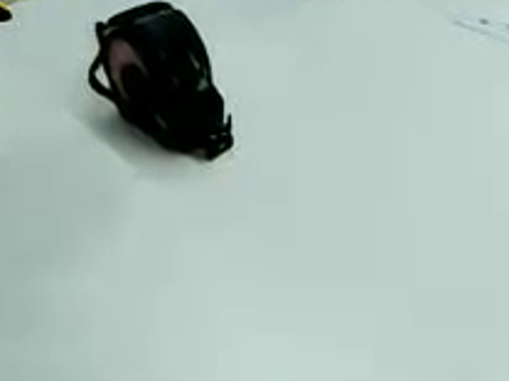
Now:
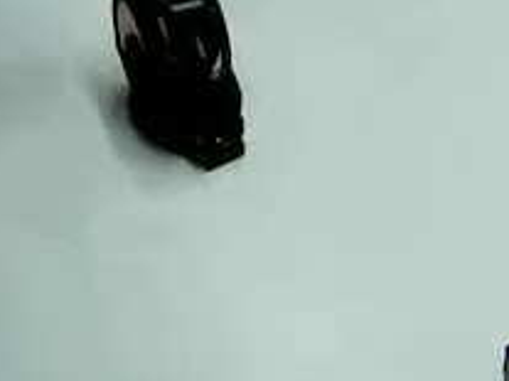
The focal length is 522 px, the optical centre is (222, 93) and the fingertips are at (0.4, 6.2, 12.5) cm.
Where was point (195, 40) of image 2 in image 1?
[189, 58]
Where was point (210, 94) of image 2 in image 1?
[200, 101]
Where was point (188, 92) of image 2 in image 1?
[183, 101]
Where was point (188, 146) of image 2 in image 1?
[189, 143]
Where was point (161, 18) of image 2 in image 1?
[159, 46]
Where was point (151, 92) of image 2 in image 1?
[154, 107]
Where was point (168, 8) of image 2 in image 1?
[163, 38]
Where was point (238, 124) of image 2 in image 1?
[226, 122]
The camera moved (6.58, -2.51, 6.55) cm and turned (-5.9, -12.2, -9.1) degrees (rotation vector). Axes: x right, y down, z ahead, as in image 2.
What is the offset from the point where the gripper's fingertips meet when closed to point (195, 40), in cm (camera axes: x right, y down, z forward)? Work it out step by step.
Same point in image 1: (189, 58)
Lens distortion: small
Corrected for the turn = (189, 58) rotated by (5.9, 12.2, 9.1) degrees = (311, 7)
Disparity in x = 311 - 195 = 116 px
Pixels from centre = 311 - 222 = 89 px
Depth = (focal length * move right - pixels from centre * move ahead) / disparity = (522 * 6.58 - 89 * 6.55) / 116 = (3434.76 - 582.95) / 116 = 2851.81 / 116 = 24.6 cm
Right of the camera = (x - centre x) * depth / focal length = (195 - 222) * 24.6 / 522 = -1.3 cm
Down from the camera = (y - centre y) * depth / focal length = (40 - 93) * 24.6 / 522 = -2.5 cm
Offset = (right, down, depth) - fingertips = (-1.3, -2.5, 24.6) - (0.4, 6.2, 12.5) = (-1.7, -8.7, 12.1) cm
Is that point where the fingertips would close? no
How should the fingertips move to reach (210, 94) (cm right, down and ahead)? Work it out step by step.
Same point in image 1: (200, 101)
Lens distortion: small
Corrected for the turn = (200, 101) rotated by (5.9, 12.2, 9.1) degrees = (315, 52)
Disparity in x = 315 - 210 = 105 px
Pixels from centre = 315 - 222 = 93 px
Depth = (focal length * move right - pixels from centre * move ahead) / disparity = (522 * 6.58 - 93 * 6.55) / 105 = (3434.76 - 609.15) / 105 = 2825.61 / 105 = 26.9 cm
Right of the camera = (x - centre x) * depth / focal length = (210 - 222) * 26.9 / 522 = -0.6 cm
Down from the camera = (y - centre y) * depth / focal length = (94 - 93) * 26.9 / 522 = 0.1 cm
Offset = (right, down, depth) - fingertips = (-0.6, 0.1, 26.9) - (0.4, 6.2, 12.5) = (-1.0, -6.1, 14.4) cm
Is that point where the fingertips would close? no
